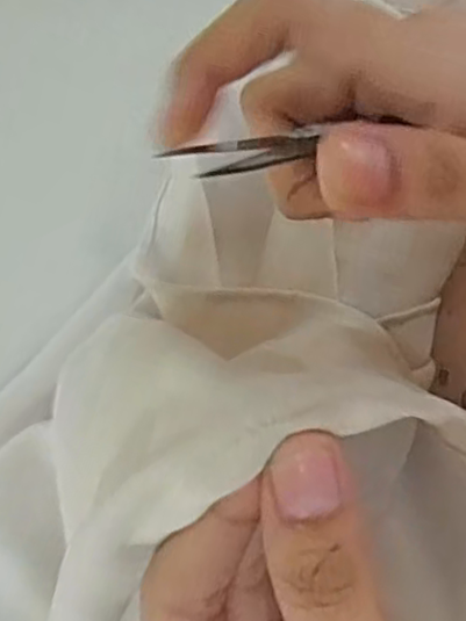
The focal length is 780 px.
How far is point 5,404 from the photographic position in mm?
278

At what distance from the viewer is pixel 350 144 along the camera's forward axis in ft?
0.468

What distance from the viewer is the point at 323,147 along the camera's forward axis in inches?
5.59

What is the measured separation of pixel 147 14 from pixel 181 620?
0.882ft

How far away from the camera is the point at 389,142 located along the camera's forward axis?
5.69 inches

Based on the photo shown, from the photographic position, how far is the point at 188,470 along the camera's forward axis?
0.495 ft

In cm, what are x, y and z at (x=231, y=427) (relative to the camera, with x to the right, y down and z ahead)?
(0.0, 2.1, 15.1)

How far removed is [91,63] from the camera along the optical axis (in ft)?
1.114

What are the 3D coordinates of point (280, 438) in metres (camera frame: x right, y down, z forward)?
(0.009, 0.023, 0.147)

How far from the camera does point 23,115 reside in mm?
337

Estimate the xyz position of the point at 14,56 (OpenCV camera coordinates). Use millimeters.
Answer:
(-100, -117, 351)

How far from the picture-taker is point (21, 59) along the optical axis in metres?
0.349

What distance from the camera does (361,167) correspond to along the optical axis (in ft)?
0.468
